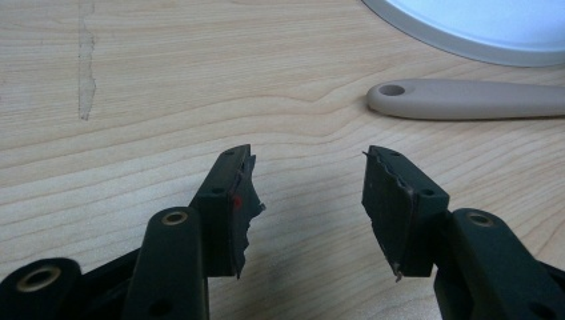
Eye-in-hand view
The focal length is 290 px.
The spot at pixel (x=455, y=150) or the spot at pixel (x=284, y=296), which one's closer? Answer in a sentence. -> Of the spot at pixel (x=284, y=296) and the spot at pixel (x=455, y=150), nearest the camera position is the spot at pixel (x=284, y=296).
depth of the spot at pixel (x=331, y=268)
In millimeters, please. Answer in a sentence. -> The estimated depth of the spot at pixel (x=331, y=268) from the camera is 126mm.
Now find how far the spot at pixel (x=455, y=150) is from the spot at pixel (x=311, y=148). In millimeters, please. Answer in a sentence. -> Measured in 3D, the distance from the spot at pixel (x=311, y=148) to the spot at pixel (x=455, y=150) is 84mm.
Which of the spot at pixel (x=311, y=148) and the spot at pixel (x=391, y=230) is at the front, depth-wise? Answer in a sentence. -> Comparing the spot at pixel (x=311, y=148) and the spot at pixel (x=391, y=230), the smaller distance from the camera belongs to the spot at pixel (x=391, y=230).
